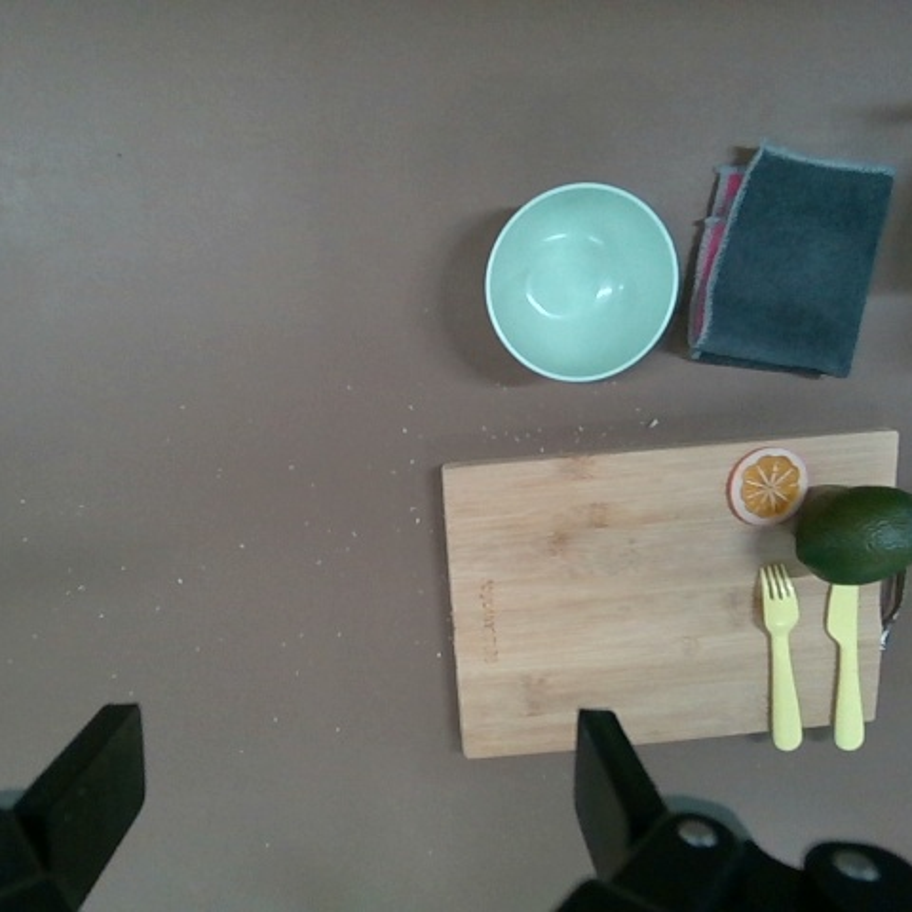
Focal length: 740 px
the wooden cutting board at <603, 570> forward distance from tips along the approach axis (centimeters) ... 37
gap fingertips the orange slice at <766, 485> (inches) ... 18
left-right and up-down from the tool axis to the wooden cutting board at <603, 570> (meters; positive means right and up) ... (0.15, -0.07)
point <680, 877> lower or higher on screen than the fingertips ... lower
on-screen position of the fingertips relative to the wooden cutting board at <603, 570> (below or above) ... below
